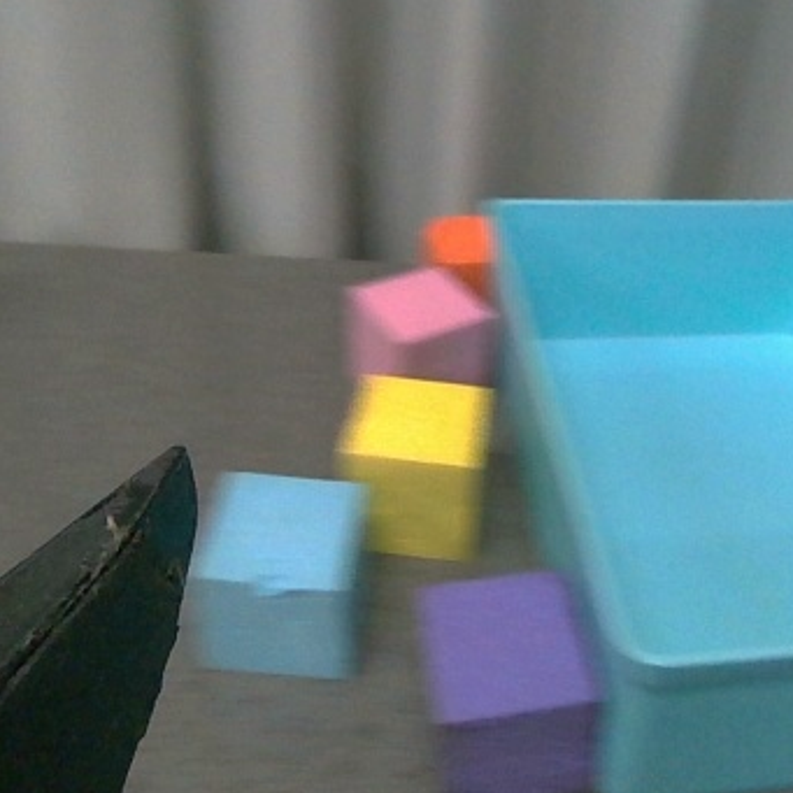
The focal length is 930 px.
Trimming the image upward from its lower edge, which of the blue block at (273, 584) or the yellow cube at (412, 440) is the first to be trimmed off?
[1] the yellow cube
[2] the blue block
[2] the blue block

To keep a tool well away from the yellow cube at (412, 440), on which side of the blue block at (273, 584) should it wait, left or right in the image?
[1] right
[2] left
[2] left

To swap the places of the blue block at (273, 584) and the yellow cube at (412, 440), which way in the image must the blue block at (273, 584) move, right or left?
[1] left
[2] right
[2] right

